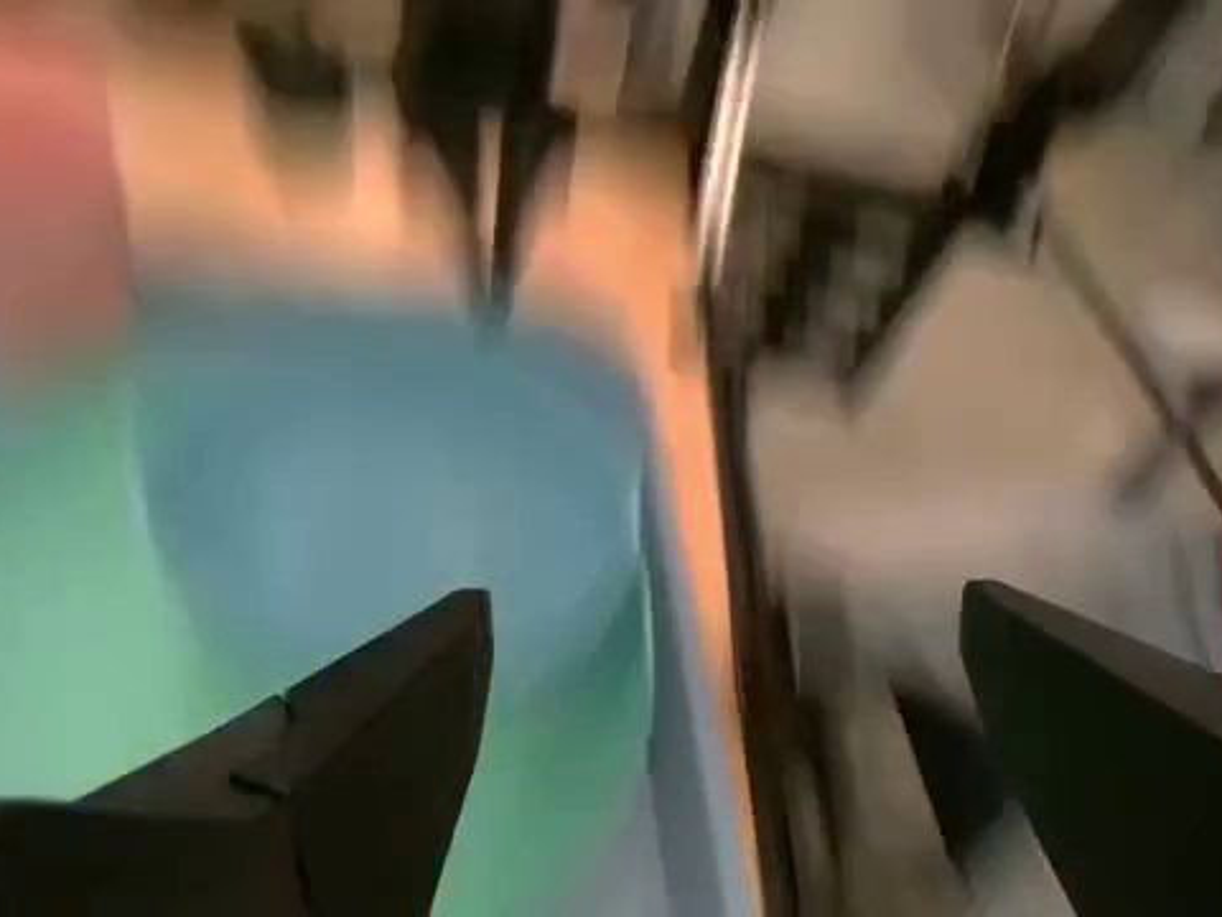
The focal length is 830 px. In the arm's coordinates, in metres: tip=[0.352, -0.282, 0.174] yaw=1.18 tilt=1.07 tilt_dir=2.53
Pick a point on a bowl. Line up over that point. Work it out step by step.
Bowl: at (355, 510)
Spot straight below the gripper: (461, 882)
Offset right in the picture: about -0.054 m
Offset up in the picture: about 0.118 m
Picture right, in the arm's axes = (cos(yaw), sin(yaw)) = (cos(1.18), sin(1.18)) = (0.381, 0.925)
Picture up, in the arm's axes = (-sin(yaw), cos(yaw)) = (-0.925, 0.381)
Move = offset right * picture right + offset up * picture up = -0.054 * (0.381, 0.925) + 0.118 * (-0.925, 0.381) = (-0.130, -0.005) m
New position = tip + move = (0.352, -0.282) + (-0.130, -0.005) = (0.222, -0.287) m
Length of the move = sqrt((-0.130)^2 + (-0.005)^2) = 0.130 m
Lined up already (within 0.02 m)? 0.130 >= 0.02, so no
